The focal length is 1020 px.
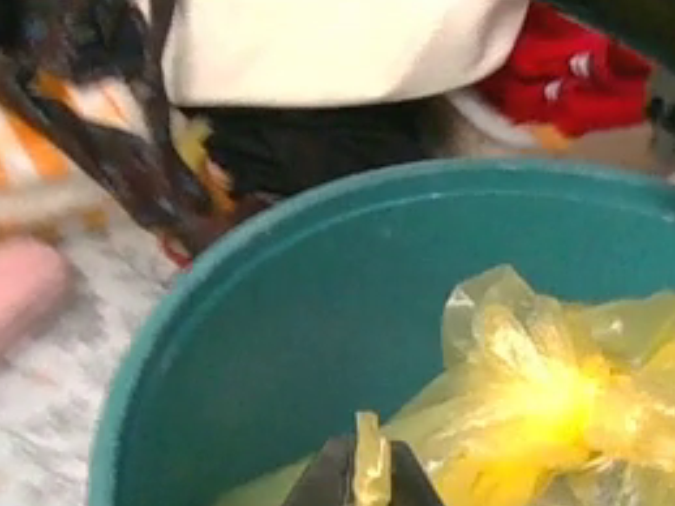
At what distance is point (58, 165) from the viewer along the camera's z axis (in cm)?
66.5

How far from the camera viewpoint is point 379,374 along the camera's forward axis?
0.350 m

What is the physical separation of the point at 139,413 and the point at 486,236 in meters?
0.146

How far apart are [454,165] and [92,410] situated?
13.43 inches

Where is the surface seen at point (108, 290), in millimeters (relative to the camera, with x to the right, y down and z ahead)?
(-151, 26, 672)

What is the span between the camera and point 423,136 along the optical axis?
0.716 metres

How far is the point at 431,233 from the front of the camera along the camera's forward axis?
13.37 inches

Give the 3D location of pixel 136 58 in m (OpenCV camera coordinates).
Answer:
(-0.138, -0.132, 0.713)

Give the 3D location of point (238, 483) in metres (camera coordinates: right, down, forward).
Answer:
(-0.030, 0.069, 0.300)

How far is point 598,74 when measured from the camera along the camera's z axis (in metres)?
0.643

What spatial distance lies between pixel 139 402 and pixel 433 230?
130mm

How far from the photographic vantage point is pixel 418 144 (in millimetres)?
709

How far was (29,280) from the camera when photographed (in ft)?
2.085

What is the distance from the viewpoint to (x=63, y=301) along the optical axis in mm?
655

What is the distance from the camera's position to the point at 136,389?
247 mm

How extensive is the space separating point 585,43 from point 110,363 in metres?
0.358

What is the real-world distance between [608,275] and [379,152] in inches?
14.00
